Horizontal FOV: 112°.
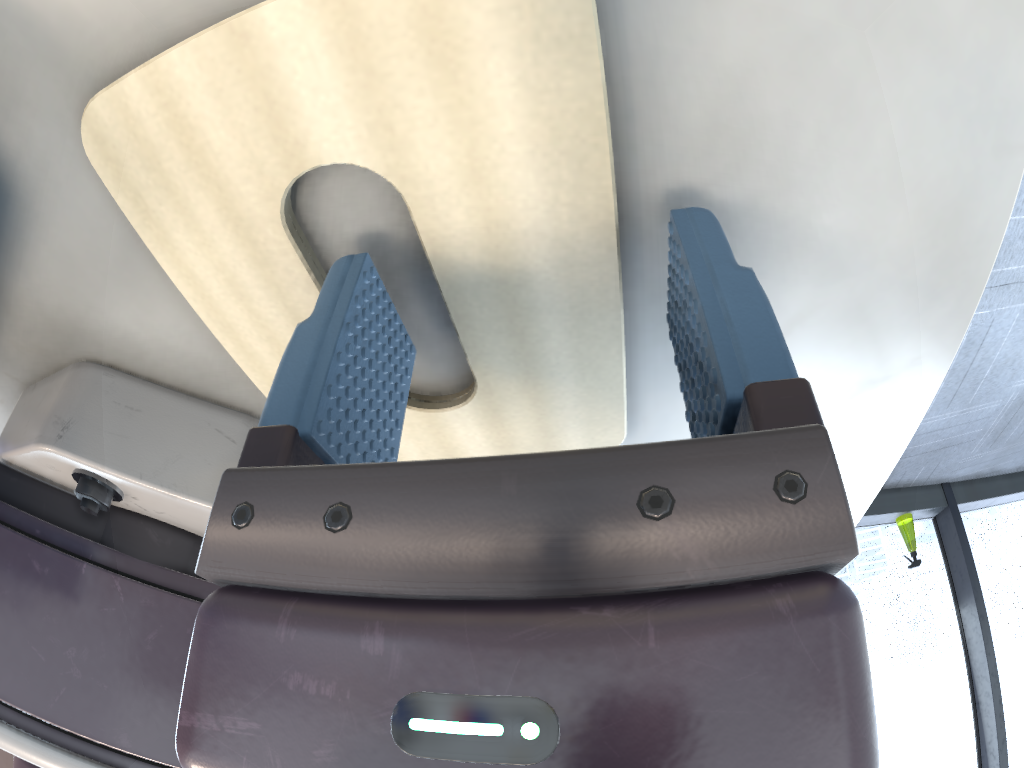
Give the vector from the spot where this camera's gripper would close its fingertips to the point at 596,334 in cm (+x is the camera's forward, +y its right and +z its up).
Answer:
(2.0, 2.1, -1.0)

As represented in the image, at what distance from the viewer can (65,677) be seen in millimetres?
133

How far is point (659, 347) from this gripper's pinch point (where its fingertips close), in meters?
0.057

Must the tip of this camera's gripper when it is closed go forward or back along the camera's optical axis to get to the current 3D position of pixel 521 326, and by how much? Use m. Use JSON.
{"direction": "forward", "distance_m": 0.018}

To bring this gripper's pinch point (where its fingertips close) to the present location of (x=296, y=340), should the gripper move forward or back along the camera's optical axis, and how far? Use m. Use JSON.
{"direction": "back", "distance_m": 0.024}

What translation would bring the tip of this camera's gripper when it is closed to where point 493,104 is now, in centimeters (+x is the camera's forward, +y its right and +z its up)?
(-3.4, -0.8, 3.2)

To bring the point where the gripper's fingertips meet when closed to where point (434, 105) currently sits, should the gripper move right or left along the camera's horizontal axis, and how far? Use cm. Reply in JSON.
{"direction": "left", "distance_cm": 2.0}

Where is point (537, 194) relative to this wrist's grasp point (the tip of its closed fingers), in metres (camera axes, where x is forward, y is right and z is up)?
(-0.016, 0.002, 0.018)

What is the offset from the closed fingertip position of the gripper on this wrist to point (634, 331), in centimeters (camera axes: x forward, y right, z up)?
(2.9, 3.4, -0.8)

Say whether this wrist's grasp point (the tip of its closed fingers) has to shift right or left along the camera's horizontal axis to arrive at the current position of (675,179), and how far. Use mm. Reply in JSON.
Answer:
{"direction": "right", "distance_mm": 36}

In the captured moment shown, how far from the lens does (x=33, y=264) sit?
13.2cm

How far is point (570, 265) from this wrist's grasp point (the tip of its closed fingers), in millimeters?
12

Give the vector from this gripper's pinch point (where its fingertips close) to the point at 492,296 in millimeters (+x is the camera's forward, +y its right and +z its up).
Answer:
(10, -9, -1)

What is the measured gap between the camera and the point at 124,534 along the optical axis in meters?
0.183

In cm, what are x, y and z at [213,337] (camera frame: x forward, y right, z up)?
(16.5, -10.6, 1.7)

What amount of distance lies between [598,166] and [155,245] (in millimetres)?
122

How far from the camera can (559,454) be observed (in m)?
0.069

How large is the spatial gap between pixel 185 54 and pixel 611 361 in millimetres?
142

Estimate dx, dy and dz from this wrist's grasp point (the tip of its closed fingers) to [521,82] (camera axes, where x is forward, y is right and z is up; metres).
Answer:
(-0.038, -0.002, 0.035)

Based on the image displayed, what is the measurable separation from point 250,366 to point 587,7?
15.0 centimetres
